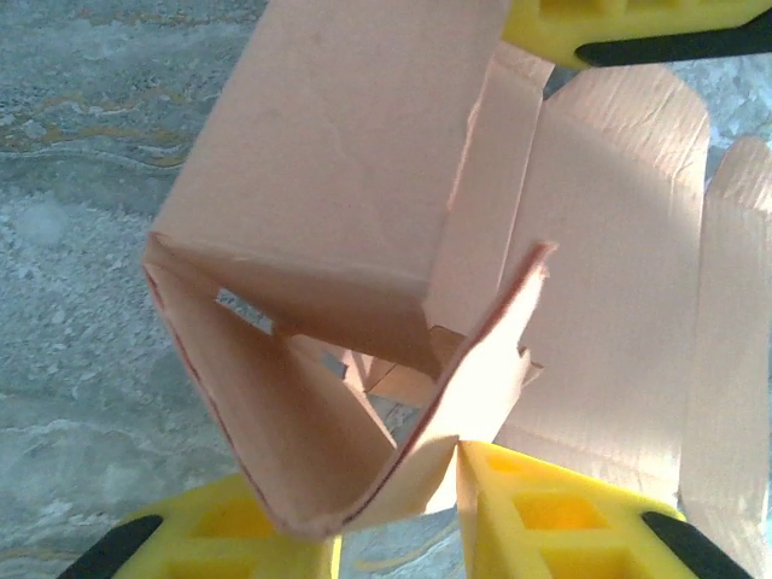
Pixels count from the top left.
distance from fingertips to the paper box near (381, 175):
6.0 cm
